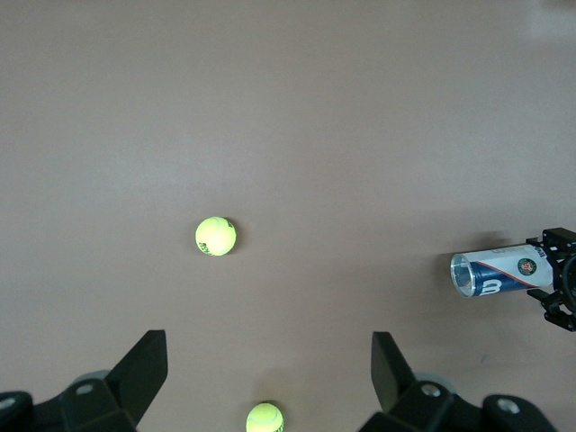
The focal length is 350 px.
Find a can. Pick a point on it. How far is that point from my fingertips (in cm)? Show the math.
Where the fingertips would meet: at (268, 351), depth ≈ 16.4 cm
Can: at (515, 267), depth ≈ 54.1 cm
Ahead = object depth - fingertip depth = 54.1 - 16.4 = 37.7 cm
Right of the fingertips ≈ 36.1 cm
Down from the fingertips ≈ 1.3 cm
Distance = sqrt(ahead^2 + right^2 + down^2) = sqrt(37.7^2 + 36.1^2 + 1.3^2) = 52.2 cm
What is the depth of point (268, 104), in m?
0.620
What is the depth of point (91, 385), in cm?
10.6
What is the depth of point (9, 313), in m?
0.654
